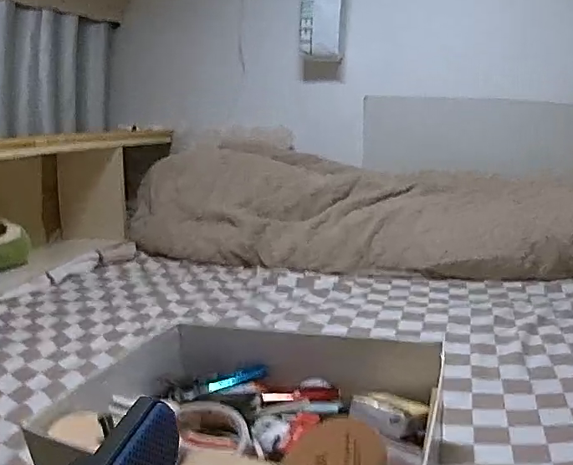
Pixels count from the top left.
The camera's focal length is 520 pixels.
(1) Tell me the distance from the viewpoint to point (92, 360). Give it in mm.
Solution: Around 733 millimetres.
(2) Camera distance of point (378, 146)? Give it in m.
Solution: Somewhere near 1.418 metres.
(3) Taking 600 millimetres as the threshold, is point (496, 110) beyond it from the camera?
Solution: Yes
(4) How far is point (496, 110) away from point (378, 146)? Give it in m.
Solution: Around 0.343 metres, point to point.
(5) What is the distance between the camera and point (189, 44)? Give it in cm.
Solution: It's about 157.0 centimetres away.
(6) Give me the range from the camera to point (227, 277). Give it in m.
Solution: Its depth is about 1.143 metres.
